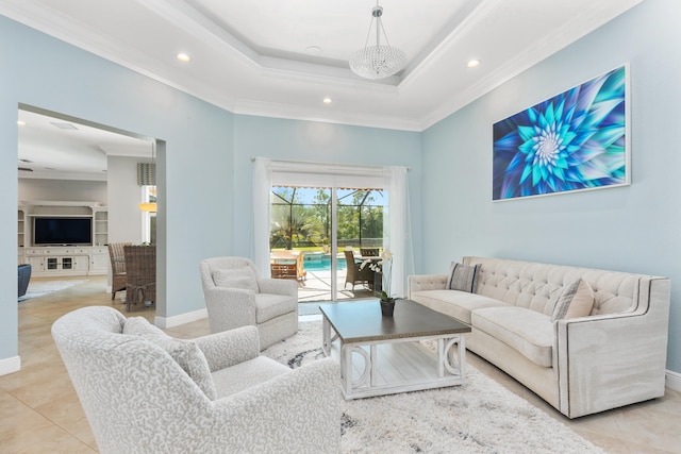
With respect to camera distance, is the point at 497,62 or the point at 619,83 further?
the point at 497,62

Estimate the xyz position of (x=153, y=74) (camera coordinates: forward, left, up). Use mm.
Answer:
(3598, 2108, 1718)

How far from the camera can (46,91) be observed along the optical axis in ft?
9.09

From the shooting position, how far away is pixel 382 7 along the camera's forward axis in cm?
299

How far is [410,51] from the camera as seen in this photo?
3.79 meters

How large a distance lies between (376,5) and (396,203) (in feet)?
9.42

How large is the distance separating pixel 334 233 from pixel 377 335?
10.2 feet

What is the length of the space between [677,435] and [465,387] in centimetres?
110

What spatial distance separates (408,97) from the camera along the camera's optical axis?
4465 mm

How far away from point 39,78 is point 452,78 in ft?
13.7

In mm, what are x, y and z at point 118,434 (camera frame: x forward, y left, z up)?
(930, 647, -605)

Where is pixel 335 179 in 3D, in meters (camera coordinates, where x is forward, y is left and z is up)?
(5.15, 0.08, 0.77)

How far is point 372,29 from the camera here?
10.9ft

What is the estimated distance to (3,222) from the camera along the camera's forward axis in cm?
256

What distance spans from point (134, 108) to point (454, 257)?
440 centimetres

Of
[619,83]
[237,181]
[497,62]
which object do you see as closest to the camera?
[619,83]

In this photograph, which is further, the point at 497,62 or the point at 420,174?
the point at 420,174

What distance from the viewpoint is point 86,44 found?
3008 millimetres

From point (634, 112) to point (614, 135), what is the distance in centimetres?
19

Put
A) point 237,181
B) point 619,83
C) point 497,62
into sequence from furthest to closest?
point 237,181
point 497,62
point 619,83

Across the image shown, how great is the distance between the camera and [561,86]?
9.89 ft

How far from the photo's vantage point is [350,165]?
5102 mm

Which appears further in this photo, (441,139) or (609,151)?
(441,139)
